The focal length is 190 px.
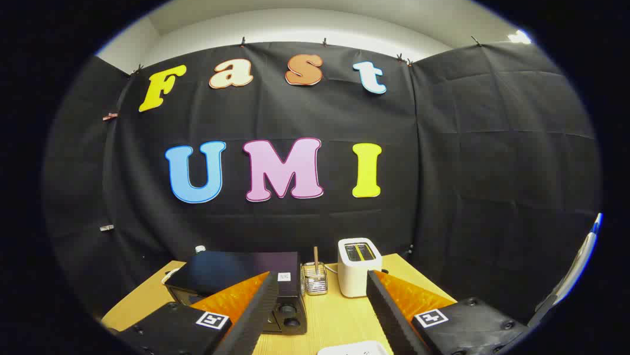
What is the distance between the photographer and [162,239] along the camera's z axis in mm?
747

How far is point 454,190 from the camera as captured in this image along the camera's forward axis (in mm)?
837

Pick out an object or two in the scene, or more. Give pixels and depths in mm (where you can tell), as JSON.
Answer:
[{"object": "small clear glass", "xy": [314, 277]}, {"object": "white slot toaster", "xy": [359, 266], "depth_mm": 486}, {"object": "wooden table", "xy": [349, 321], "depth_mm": 383}, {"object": "black toaster oven", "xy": [237, 274], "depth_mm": 388}]

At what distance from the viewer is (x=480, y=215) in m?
0.68

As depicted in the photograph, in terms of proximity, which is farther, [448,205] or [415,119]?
[415,119]

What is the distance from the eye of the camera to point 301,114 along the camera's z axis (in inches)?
37.33

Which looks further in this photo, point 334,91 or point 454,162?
point 334,91

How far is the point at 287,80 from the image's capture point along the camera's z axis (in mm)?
947

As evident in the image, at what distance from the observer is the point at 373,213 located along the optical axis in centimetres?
99.8

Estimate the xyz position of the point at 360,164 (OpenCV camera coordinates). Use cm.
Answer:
(23.6, -7.9, 99.5)

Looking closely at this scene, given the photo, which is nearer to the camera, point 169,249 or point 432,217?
point 169,249

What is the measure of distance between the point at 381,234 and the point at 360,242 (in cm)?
42.2

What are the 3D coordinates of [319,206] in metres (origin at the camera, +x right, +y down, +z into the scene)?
(0.021, 0.161, 0.942)

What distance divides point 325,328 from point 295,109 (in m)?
1.04

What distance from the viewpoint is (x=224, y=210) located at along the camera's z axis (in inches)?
33.40

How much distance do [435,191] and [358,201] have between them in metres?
0.47

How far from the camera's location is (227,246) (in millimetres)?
838

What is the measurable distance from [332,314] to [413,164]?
1.01 m
